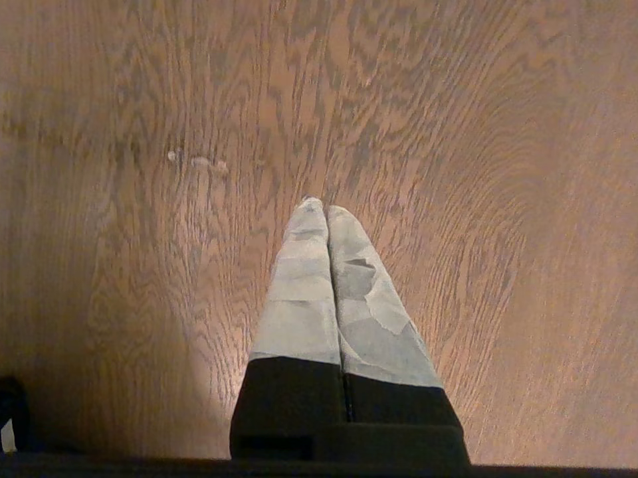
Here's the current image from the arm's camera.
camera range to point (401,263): 56.1 cm
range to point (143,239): 52.0 cm
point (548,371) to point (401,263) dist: 26.8 cm
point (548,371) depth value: 61.8 cm
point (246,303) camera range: 54.9 cm
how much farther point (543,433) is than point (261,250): 10.1 cm
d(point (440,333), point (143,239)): 40.6 cm
